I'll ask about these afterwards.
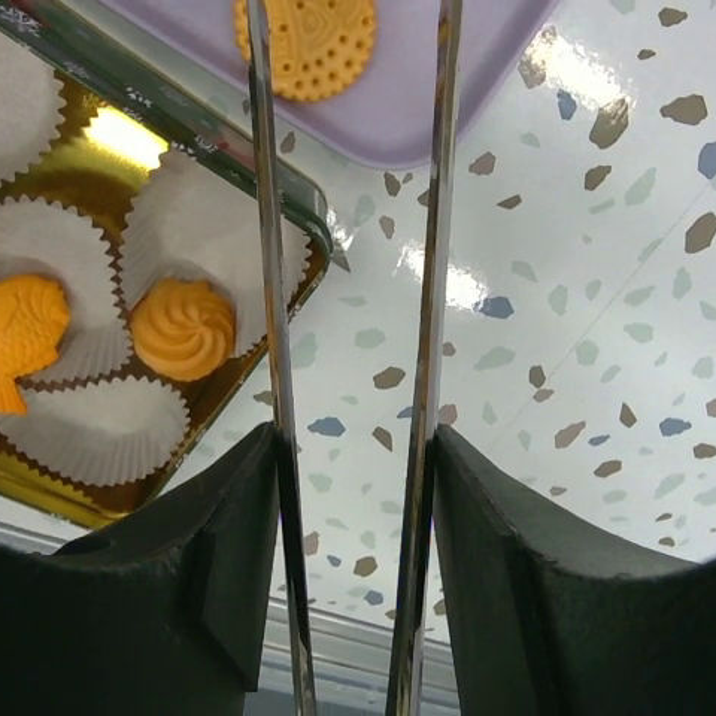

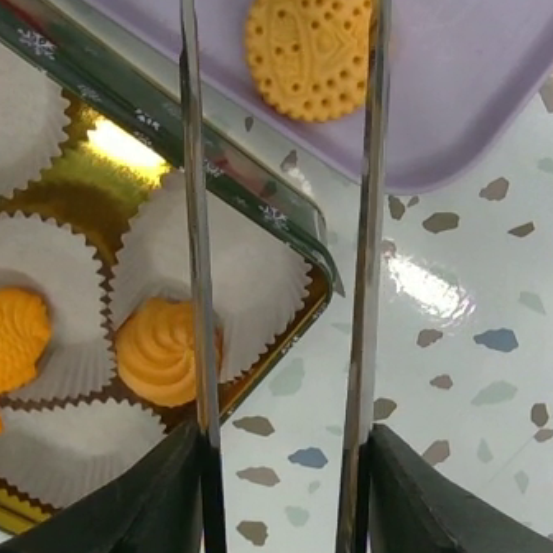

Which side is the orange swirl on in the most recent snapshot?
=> Left
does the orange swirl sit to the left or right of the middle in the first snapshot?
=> Left
